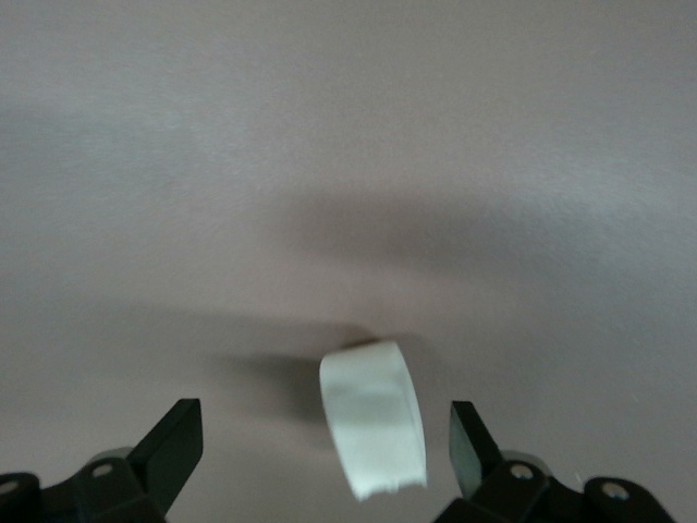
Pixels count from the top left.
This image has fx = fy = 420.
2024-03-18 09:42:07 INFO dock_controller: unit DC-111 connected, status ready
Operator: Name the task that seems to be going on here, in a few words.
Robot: Picking up a small object
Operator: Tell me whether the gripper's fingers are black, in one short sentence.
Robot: Yes, the gripper's fingers are black.
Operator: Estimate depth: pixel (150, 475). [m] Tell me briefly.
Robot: Pixel (150, 475) sits 0.115 m from the camera.
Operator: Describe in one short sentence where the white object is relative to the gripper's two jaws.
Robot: The white object is between the two jaws.
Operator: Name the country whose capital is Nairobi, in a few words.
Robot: Kenya
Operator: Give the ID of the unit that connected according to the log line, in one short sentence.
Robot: The unit that connected is DC-111.
